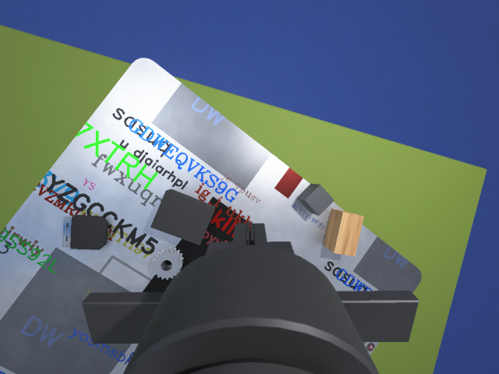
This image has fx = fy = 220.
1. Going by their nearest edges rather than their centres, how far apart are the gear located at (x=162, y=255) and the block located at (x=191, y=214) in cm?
2
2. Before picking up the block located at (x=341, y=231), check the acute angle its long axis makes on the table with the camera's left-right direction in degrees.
78
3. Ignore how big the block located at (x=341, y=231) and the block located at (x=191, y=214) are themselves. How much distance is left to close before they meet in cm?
15
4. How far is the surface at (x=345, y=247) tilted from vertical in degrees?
90
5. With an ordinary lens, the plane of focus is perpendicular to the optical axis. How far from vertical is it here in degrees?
82
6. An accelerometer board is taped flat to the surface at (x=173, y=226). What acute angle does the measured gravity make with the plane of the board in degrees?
90
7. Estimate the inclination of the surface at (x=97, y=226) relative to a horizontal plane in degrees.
3
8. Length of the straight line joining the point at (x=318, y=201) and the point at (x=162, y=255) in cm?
19
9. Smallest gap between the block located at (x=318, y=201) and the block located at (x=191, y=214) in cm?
10
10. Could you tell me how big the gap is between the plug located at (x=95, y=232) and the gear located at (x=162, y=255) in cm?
6
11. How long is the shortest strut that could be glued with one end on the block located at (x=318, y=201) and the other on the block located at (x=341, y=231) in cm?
2
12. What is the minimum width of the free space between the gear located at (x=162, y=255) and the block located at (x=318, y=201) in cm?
16
